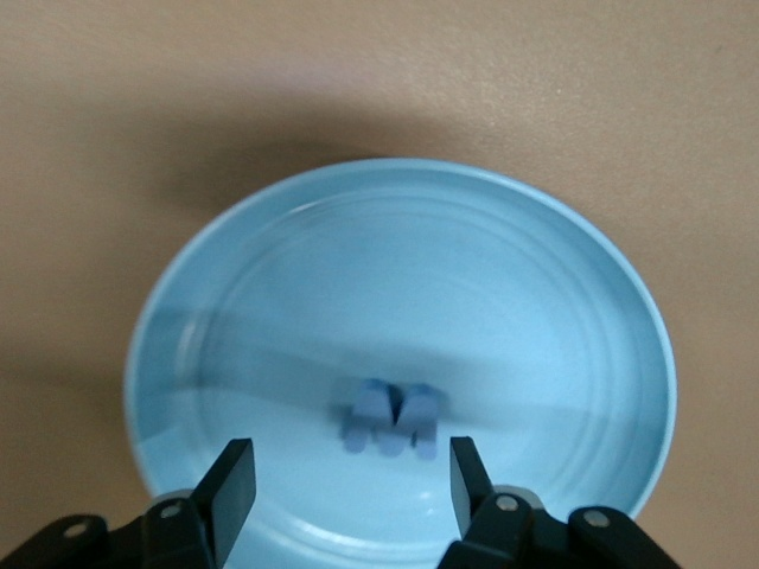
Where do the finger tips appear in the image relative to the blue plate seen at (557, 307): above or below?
Below.
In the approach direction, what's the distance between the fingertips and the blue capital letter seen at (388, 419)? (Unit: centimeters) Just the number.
1.6
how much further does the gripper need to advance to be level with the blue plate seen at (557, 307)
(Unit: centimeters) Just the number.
0.9
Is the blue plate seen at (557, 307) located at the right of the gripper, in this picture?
Yes.
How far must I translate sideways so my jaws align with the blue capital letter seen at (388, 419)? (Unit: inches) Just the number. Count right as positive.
0.5
